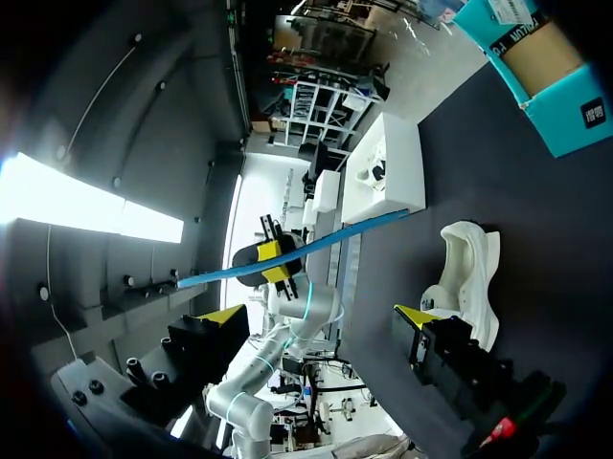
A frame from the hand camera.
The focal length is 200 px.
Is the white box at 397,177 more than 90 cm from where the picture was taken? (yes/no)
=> no
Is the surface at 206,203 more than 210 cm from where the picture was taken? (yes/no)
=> yes
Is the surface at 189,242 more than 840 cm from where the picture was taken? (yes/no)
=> no
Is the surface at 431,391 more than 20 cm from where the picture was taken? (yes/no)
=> yes
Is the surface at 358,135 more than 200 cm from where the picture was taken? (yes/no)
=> yes
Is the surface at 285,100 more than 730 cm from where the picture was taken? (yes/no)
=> no
